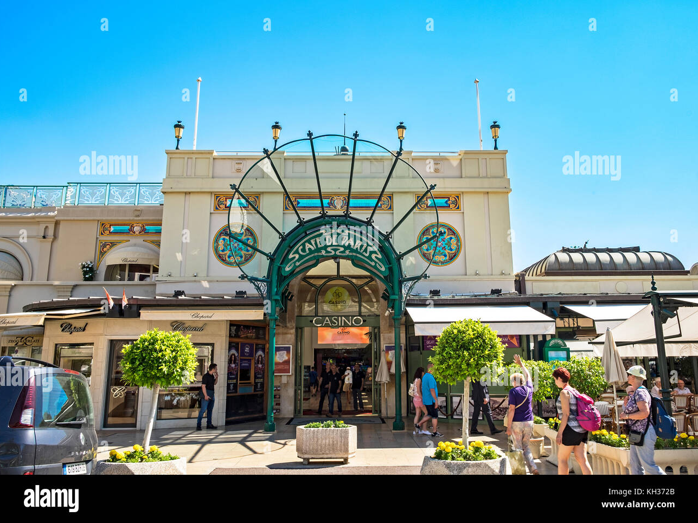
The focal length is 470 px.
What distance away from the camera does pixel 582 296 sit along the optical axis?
14.3 meters

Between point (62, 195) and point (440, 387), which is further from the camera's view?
point (62, 195)

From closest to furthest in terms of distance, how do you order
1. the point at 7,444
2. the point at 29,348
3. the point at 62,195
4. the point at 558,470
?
the point at 7,444, the point at 558,470, the point at 29,348, the point at 62,195

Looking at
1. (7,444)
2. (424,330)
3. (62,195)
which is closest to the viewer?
(7,444)

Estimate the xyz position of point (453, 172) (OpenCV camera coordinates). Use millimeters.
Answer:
(3907, -3360, 17482)

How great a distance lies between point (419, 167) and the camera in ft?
57.9

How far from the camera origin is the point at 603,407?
10.3 m

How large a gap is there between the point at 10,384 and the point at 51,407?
56 cm

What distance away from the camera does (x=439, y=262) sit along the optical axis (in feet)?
55.0

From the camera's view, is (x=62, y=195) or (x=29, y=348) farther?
(x=62, y=195)

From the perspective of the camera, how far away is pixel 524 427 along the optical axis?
722cm

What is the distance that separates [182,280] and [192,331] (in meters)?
3.36

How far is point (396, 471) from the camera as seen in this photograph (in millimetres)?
7625

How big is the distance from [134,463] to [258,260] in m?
10.7

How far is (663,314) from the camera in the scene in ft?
27.7

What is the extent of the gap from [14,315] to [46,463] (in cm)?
981

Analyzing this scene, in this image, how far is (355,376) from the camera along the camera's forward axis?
1716 centimetres

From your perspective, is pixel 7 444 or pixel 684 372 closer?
pixel 7 444

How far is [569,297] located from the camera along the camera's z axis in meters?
14.3

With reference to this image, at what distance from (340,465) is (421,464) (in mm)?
1460

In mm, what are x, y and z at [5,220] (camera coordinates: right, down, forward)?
(-13654, -1620, 18539)

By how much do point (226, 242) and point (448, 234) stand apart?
8059 mm

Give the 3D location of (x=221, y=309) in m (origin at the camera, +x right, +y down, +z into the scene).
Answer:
(-3.62, 1.35, 13.24)
